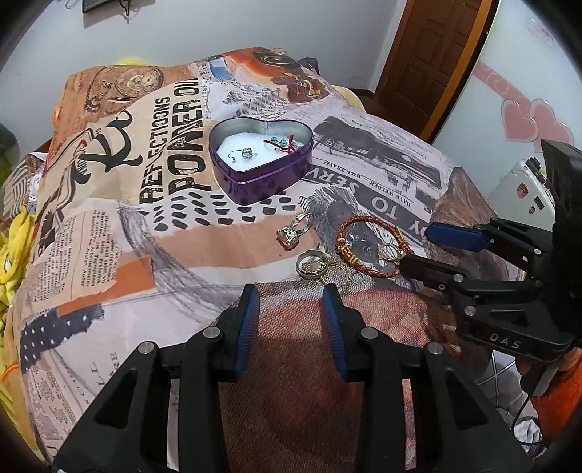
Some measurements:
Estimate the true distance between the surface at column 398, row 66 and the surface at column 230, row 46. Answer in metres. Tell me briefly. About 1.429 metres apart.
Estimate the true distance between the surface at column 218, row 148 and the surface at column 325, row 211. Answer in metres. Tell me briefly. About 0.121 metres apart.
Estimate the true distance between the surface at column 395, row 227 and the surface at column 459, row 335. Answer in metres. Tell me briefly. About 0.113 metres apart.
